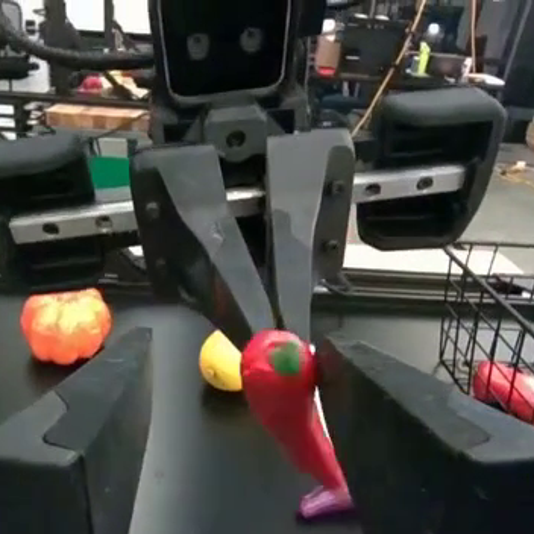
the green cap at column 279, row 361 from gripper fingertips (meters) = 0.01
